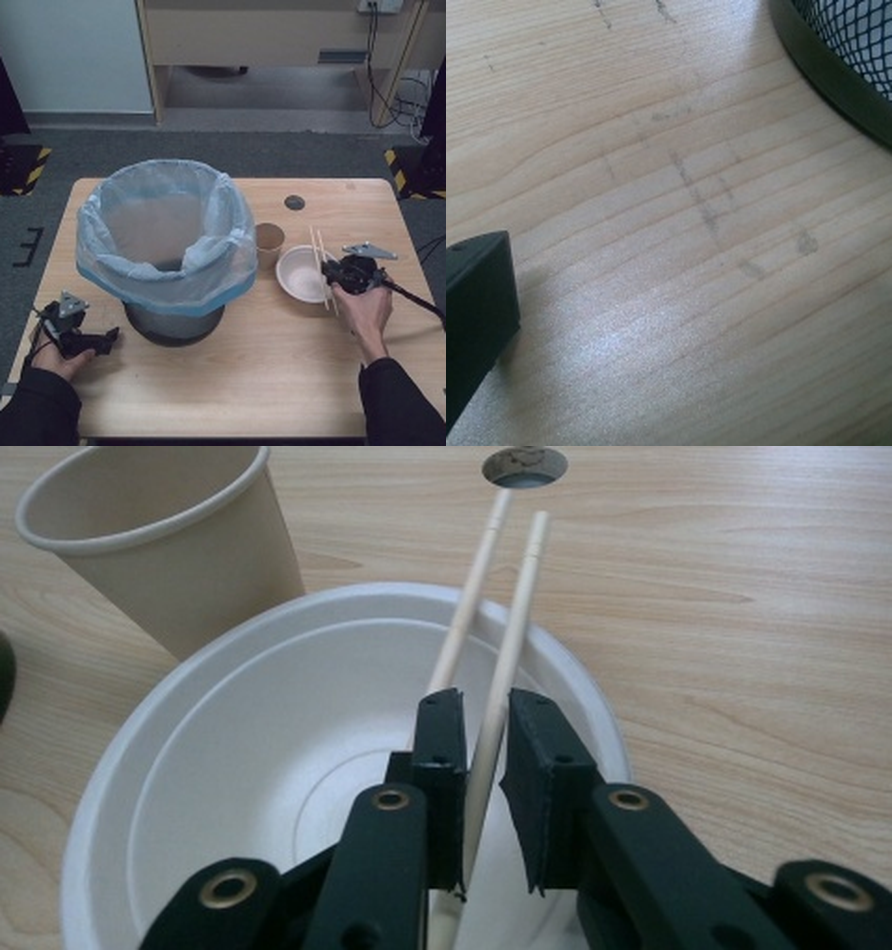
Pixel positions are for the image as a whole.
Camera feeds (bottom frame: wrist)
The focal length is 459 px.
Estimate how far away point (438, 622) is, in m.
0.151
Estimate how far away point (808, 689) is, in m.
0.162
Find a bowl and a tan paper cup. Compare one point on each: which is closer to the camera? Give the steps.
Bowl: pixel (211, 688), depth ≈ 14.4 cm
Tan paper cup: pixel (167, 541), depth ≈ 12.2 cm
Depths: 12.2 < 14.4
Closer to the camera: tan paper cup
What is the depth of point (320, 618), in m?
0.154
